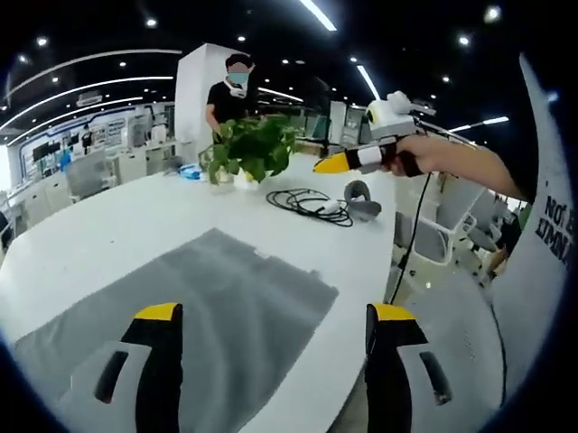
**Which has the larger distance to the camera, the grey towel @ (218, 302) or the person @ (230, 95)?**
person

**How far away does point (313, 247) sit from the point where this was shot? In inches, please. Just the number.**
18

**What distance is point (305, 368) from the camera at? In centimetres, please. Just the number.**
20

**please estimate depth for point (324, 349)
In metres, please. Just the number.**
0.23

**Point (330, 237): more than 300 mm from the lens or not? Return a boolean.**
True

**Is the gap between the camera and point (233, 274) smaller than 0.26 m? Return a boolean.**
False

